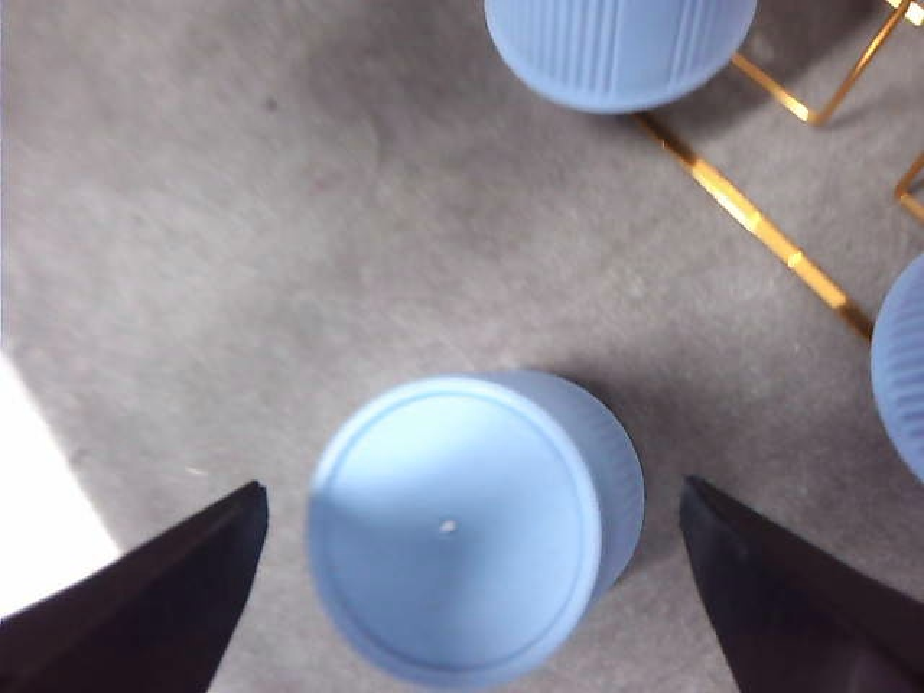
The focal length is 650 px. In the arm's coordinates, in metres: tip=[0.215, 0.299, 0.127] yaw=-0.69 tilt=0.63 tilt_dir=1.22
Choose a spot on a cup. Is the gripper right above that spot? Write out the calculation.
Cup: at (598, 57)
Where the gripper would land: (478, 500)
Offset right in the image: about 0.025 m
Offset up in the image: about 0.116 m
Image right, in the arm's axes = (cos(yaw), sin(yaw)) = (cos(-0.69), sin(-0.69)) = (0.771, -0.637)
Image up, in the arm's axes = (-sin(yaw), cos(yaw)) = (0.637, 0.771)
Move = offset right * image right + offset up * image up = 0.025 * (0.771, -0.637) + 0.116 * (0.637, 0.771) = (0.093, 0.074) m
Goal = tip + move = (0.215, 0.299) + (0.093, 0.074) = (0.308, 0.373) m
Length of the move = sqrt(0.093^2 + 0.074^2) = 0.119 m
Lined up (within 0.02 m)? 0.119 >= 0.02, so no
